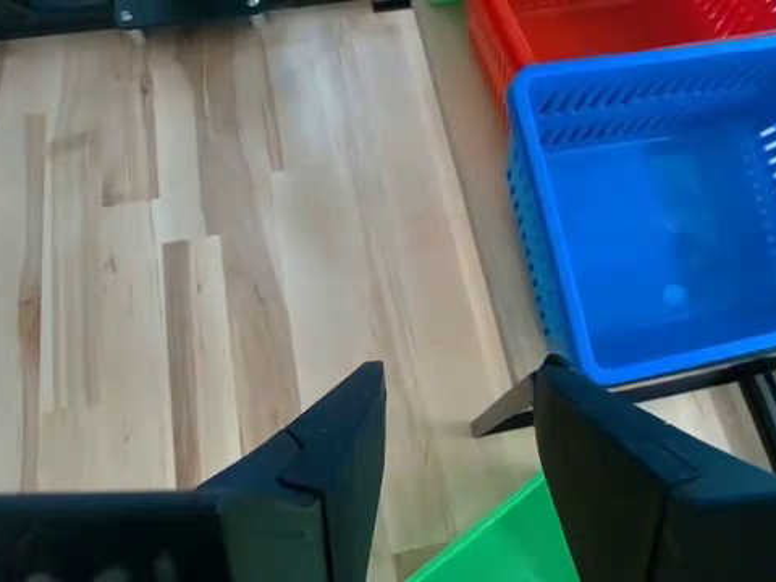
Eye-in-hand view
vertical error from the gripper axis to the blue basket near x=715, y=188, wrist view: 1.2 cm up.
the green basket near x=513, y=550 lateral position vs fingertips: 5.2 cm to the right.
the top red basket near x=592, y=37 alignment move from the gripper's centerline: 10.1 cm to the right / 9.1 cm up.
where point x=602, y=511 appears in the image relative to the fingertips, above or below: Below.
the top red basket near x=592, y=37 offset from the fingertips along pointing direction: 27.5 cm.
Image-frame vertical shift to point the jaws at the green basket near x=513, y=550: Down.
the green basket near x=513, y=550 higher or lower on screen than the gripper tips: Lower.
